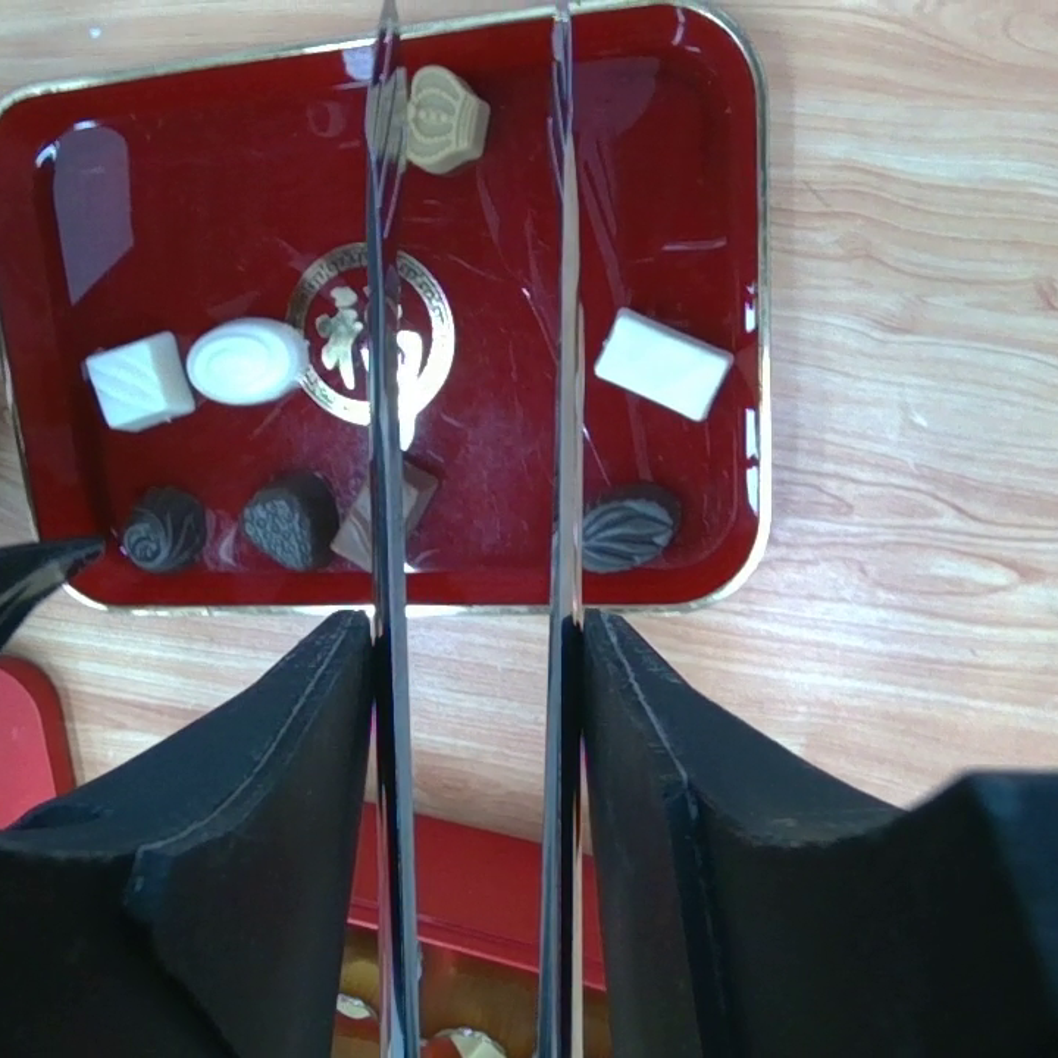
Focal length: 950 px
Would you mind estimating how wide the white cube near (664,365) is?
0.020 m

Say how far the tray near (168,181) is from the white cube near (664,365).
0.168 m

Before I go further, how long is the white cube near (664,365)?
0.035 m

